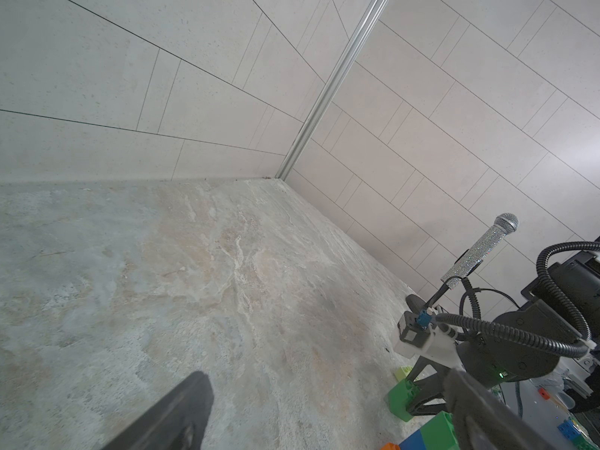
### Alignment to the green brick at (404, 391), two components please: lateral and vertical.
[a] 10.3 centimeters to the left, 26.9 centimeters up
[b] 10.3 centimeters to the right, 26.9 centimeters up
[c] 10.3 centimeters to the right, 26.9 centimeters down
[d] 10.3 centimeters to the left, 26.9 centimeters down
[c]

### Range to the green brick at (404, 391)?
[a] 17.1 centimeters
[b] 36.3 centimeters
[b]

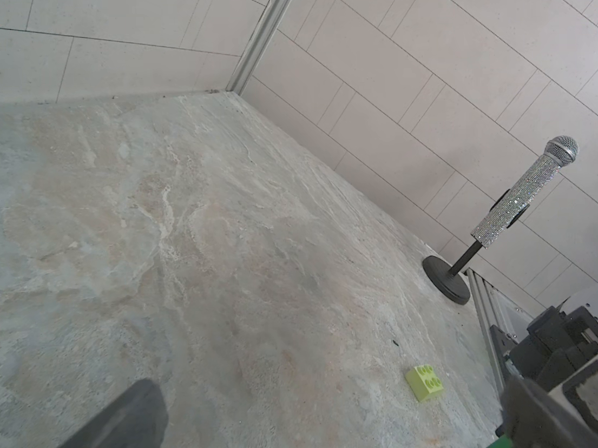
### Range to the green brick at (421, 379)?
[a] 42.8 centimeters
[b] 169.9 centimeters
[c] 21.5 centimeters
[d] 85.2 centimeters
[a]

